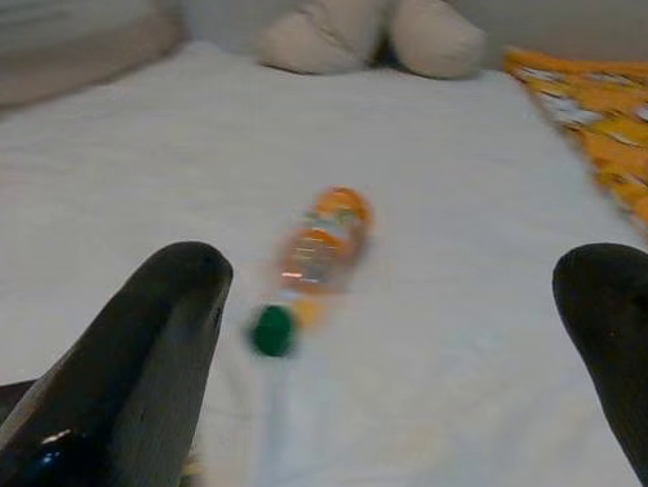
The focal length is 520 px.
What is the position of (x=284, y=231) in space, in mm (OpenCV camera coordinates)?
(-37, -11, 499)

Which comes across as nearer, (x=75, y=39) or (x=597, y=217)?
(x=597, y=217)

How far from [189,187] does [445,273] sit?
299 mm

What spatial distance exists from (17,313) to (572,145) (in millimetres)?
682

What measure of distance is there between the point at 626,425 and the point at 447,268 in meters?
0.376

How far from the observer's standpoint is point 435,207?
551 millimetres

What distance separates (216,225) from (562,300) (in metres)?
0.436

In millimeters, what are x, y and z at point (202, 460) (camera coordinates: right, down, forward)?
(-64, 114, 285)

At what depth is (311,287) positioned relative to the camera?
414mm

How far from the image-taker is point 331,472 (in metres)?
0.280

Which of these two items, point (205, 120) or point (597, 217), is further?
point (205, 120)

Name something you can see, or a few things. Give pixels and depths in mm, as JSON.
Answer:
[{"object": "small orange bottle", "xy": [313, 248], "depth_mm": 419}, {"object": "cream plush toy", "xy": [380, 5], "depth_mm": 1040}]

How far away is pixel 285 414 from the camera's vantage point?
313 millimetres

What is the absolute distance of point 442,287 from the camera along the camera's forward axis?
1.399ft

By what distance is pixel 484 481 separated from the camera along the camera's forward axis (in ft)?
0.904

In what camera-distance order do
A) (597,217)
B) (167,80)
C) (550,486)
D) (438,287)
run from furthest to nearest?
1. (167,80)
2. (597,217)
3. (438,287)
4. (550,486)

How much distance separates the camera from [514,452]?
290 millimetres

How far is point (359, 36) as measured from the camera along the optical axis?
3.500 feet
